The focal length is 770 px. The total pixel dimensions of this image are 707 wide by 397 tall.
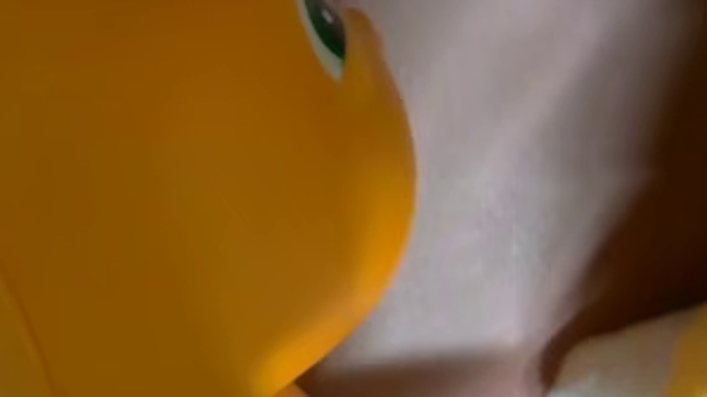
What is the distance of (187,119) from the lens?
0.08 m

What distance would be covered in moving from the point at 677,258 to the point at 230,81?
3.66 inches

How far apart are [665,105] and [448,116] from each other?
3.4cm

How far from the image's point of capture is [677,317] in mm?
137

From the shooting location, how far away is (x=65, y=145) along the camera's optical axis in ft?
0.25

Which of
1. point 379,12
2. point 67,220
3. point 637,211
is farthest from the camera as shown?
point 637,211

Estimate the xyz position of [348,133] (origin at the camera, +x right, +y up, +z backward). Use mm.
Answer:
(-1, 7, -90)

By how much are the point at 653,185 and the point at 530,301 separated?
0.098 ft

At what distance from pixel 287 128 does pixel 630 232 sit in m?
0.07

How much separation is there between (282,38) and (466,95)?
0.04 metres

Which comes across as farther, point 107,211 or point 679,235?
point 679,235

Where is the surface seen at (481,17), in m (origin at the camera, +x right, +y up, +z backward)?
(0.018, 0.026, -0.112)

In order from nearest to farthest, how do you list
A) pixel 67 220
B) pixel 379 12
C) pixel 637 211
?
pixel 67 220 → pixel 379 12 → pixel 637 211

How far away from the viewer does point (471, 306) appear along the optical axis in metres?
0.14

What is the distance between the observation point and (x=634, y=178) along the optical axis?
12.9cm

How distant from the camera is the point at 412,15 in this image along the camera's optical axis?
112mm

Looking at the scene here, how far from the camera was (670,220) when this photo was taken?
134mm

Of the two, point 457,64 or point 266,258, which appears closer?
point 266,258

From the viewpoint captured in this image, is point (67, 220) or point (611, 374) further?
point (611, 374)

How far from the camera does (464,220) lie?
0.13m

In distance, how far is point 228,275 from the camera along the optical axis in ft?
0.27

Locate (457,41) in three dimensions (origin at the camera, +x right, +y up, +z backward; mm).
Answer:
(15, 23, -114)
